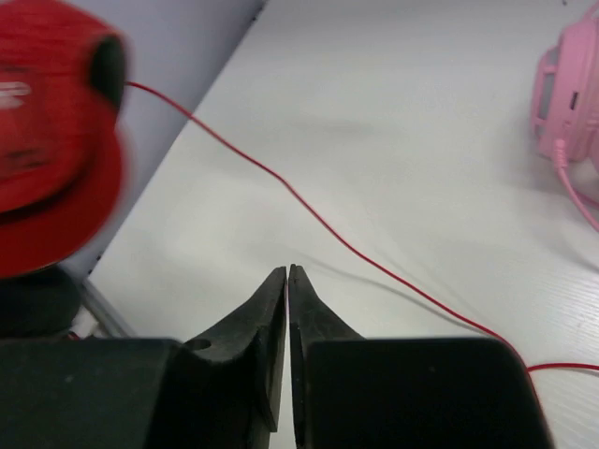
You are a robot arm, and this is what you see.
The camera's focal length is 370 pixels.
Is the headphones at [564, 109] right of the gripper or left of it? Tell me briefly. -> In the photo, the headphones at [564, 109] is found to the right of the gripper.
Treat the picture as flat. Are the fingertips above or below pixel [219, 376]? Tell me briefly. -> In the picture, the fingertips are above pixel [219, 376].
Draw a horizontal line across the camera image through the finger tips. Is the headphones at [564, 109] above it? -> Yes.
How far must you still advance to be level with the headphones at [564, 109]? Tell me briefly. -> The along-axis distance from the fingertips to the headphones at [564, 109] works out to 14.6 cm.
